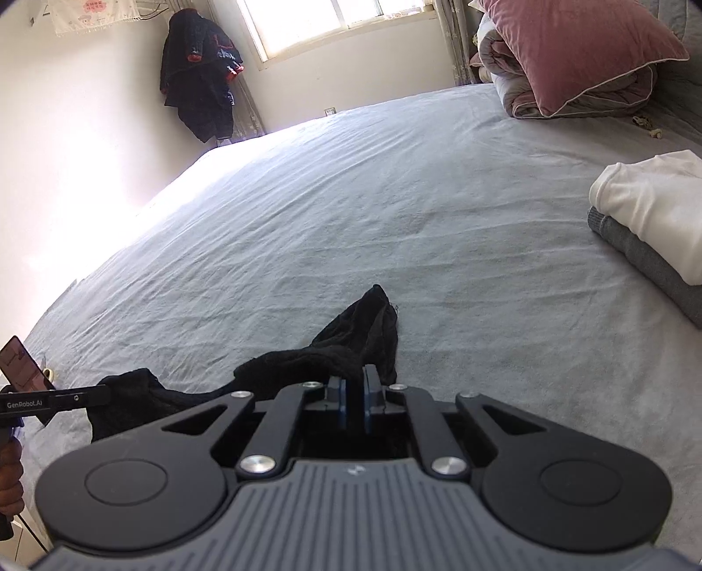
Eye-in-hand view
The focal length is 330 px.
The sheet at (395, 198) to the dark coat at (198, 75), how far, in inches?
87.6 in.
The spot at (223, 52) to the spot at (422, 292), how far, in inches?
98.1 in.
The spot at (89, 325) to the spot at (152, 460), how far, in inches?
29.9 in.
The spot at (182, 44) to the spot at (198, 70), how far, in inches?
11.6 in.
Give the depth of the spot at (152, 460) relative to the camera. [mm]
53 mm.
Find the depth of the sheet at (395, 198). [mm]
515 mm.
